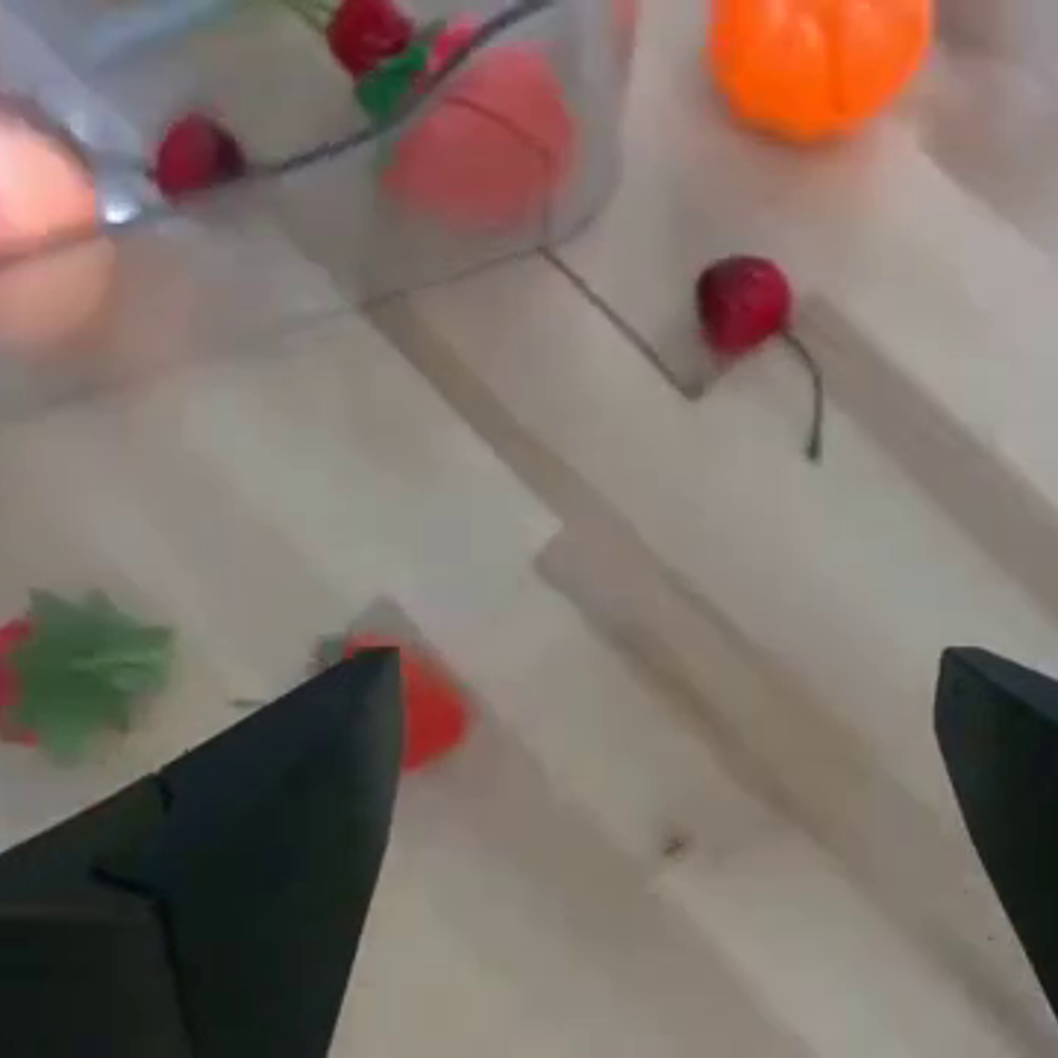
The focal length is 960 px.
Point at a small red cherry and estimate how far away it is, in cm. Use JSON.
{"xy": [195, 157], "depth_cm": 23.4}
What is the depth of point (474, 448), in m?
0.24
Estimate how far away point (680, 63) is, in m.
0.25
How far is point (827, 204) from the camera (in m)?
0.24
